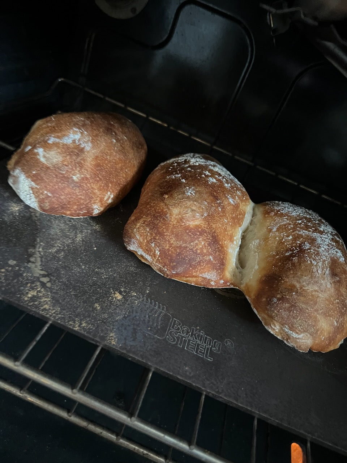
Operator: Any idea how wide the golden brown bread crust at (78, 163) is?
Robot: 14.5cm
